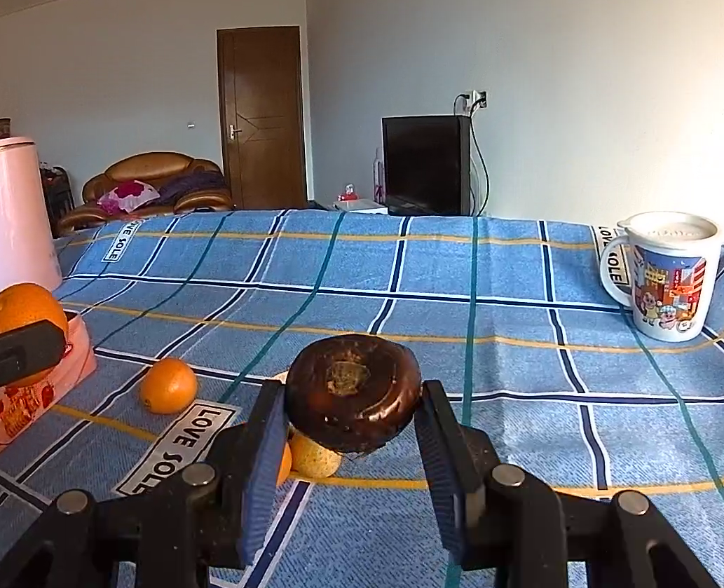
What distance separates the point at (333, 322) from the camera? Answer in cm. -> About 37 centimetres
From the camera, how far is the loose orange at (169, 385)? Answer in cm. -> About 25 centimetres
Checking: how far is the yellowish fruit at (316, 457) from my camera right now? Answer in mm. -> About 198 millimetres
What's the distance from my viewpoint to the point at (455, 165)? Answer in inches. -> About 63 inches
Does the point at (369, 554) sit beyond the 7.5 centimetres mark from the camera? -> Yes
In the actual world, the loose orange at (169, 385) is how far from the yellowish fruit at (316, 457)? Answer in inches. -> About 4 inches
